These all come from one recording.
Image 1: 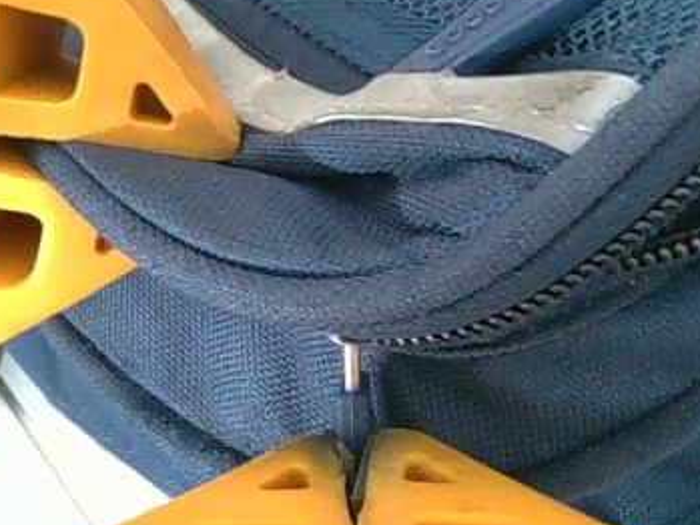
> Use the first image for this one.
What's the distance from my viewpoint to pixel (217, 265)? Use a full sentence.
The range from the camera to pixel (217, 265) is 8 cm.
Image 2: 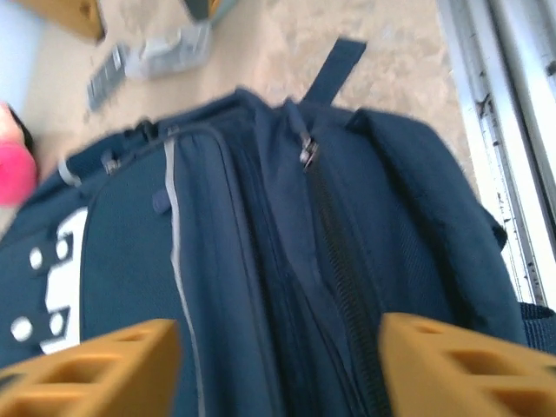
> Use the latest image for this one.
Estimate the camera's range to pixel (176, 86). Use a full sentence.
The distance from the camera to pixel (176, 86) is 36 cm.
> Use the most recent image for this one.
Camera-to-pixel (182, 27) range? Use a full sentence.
Seen from the camera, pixel (182, 27) lies at a depth of 38 cm.
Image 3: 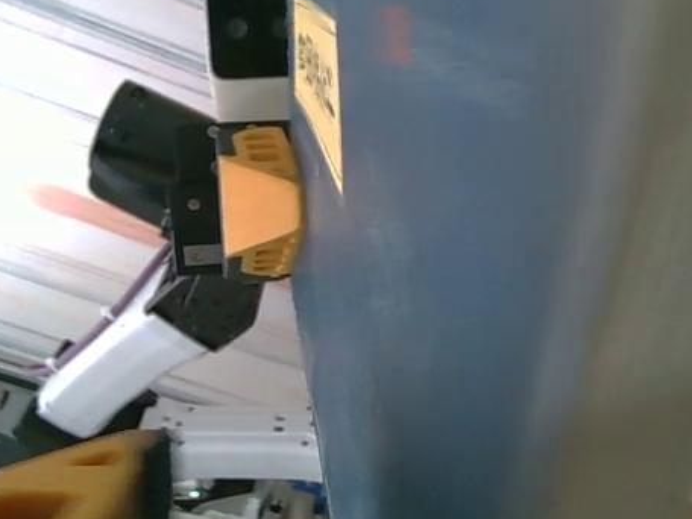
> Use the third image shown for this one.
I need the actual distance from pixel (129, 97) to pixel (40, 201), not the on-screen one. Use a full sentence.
The distance from pixel (129, 97) to pixel (40, 201) is 52 cm.
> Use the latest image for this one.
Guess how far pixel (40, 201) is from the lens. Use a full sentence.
The distance from the camera to pixel (40, 201) comes out to 74 cm.
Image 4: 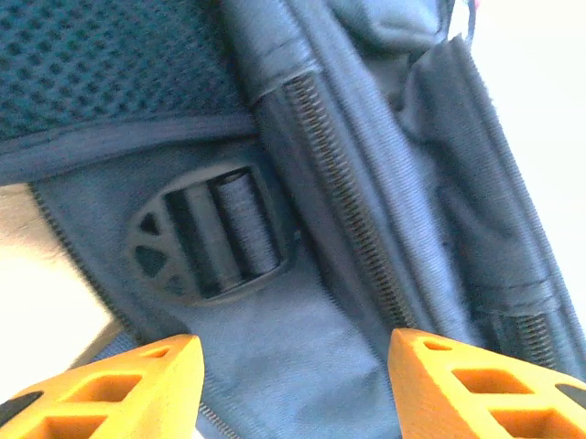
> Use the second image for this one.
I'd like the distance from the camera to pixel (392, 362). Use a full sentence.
The camera depth at pixel (392, 362) is 9 cm.
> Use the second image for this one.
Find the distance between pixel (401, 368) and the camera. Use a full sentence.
The distance between the lens and pixel (401, 368) is 8 cm.
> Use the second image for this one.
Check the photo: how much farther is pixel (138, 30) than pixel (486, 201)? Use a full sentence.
With pixel (486, 201) set to zero depth, pixel (138, 30) sits at 27 cm.
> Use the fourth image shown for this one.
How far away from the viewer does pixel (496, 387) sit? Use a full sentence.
The range from the camera to pixel (496, 387) is 7 cm.
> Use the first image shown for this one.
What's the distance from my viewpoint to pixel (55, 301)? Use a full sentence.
Relative to the camera, pixel (55, 301) sits at a depth of 10 cm.
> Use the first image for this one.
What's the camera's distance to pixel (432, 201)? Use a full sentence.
The distance from the camera to pixel (432, 201) is 9 cm.
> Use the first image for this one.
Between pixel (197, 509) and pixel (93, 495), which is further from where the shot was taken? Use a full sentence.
Of the pair pixel (93, 495) and pixel (197, 509), the one farther out is pixel (93, 495).
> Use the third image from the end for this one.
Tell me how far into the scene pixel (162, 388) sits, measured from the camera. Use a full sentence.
Relative to the camera, pixel (162, 388) sits at a depth of 8 cm.
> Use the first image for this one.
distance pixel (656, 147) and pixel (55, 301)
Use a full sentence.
distance from pixel (656, 147) to pixel (55, 301) is roughly 7 cm
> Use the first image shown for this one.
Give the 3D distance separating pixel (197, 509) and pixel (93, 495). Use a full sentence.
The distance from pixel (197, 509) to pixel (93, 495) is 29 cm.
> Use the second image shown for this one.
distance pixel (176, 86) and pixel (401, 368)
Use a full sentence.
The distance of pixel (176, 86) from pixel (401, 368) is about 35 cm.
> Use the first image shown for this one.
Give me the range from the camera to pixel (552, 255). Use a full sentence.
The distance between the lens and pixel (552, 255) is 8 cm.
